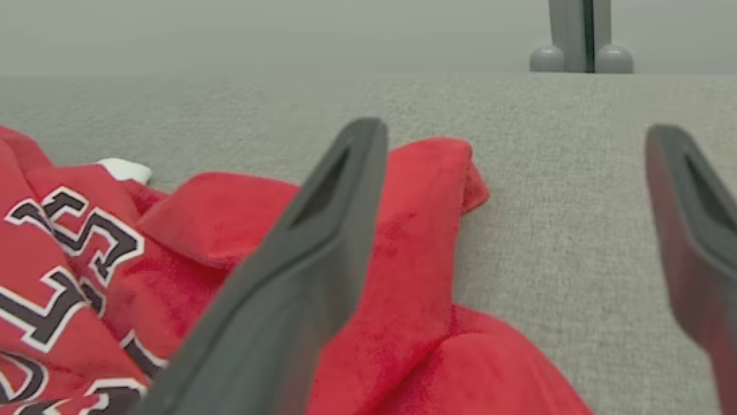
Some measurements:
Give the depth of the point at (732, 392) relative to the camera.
The point at (732, 392) is at a depth of 0.067 meters.

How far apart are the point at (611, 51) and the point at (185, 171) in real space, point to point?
The estimated distance from the point at (185, 171) to the point at (611, 51) is 0.458 meters.

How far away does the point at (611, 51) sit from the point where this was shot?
The range from the camera to the point at (611, 51) is 0.636 meters.

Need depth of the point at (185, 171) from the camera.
In this image, the depth of the point at (185, 171) is roughly 0.360 meters.

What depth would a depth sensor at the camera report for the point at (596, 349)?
The picture puts the point at (596, 349) at a depth of 0.213 meters.

